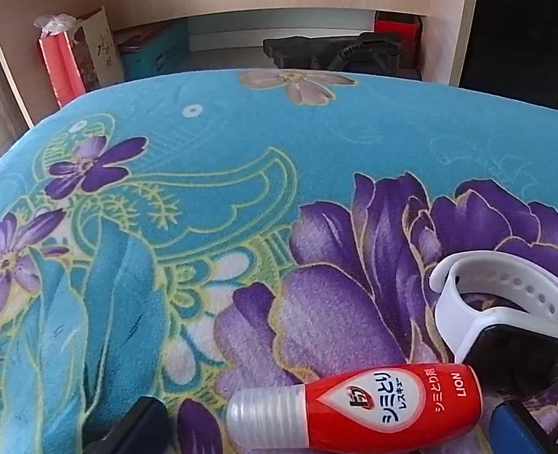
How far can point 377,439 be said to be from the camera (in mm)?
92

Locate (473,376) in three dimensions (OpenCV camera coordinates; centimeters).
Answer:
(5.9, 4.4, 10.0)

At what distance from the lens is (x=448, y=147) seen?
19.7cm

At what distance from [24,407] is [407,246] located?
0.167m

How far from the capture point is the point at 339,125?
215mm

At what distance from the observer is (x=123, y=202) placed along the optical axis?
0.611 ft

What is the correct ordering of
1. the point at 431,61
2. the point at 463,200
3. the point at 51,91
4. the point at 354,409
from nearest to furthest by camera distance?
1. the point at 354,409
2. the point at 463,200
3. the point at 431,61
4. the point at 51,91

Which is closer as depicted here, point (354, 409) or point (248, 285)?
point (354, 409)

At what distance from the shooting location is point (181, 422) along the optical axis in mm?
110

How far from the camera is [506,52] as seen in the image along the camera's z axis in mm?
905

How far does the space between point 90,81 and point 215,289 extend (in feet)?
3.659

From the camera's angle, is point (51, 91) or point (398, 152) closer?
point (398, 152)

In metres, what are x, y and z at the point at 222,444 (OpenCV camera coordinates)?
(-0.019, 0.066, 0.105)

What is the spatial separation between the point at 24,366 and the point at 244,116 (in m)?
0.177

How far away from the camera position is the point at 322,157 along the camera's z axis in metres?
0.195

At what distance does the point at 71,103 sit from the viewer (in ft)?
0.976

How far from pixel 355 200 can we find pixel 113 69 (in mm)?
1192

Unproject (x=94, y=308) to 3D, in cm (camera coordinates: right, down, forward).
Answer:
(-7.6, 3.0, 14.2)

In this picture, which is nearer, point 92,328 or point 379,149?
point 92,328

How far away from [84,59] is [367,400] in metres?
1.175

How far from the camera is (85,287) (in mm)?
150

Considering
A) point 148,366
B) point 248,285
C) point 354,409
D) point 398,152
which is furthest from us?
point 398,152

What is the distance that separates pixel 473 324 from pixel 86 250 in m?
0.163
